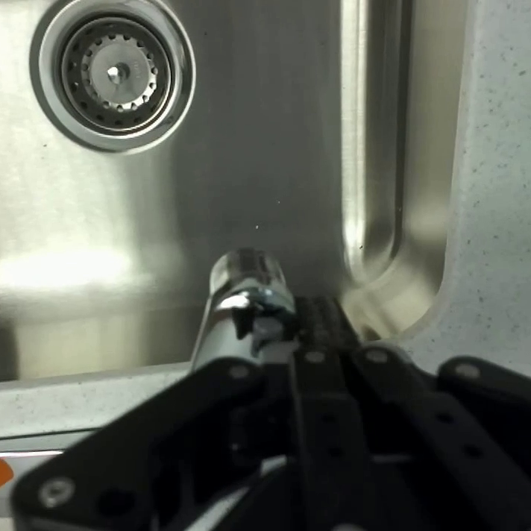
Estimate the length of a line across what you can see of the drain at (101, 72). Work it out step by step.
True size ≈ 11.9 cm
Edges: (34, 72), (193, 72)
Apparent size = 193 - 34 = 159 px
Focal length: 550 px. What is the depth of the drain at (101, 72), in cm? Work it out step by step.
Depth = focal length × true size / apparent size = 550 × 11.9 / 159 = 41.2 cm
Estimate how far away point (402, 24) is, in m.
0.35
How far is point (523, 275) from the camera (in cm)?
31.5
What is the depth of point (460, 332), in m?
0.33
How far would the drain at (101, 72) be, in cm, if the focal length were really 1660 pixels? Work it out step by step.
Depth = focal length × true size / apparent size = 1660 × 11.9 / 159 = 124.2 cm
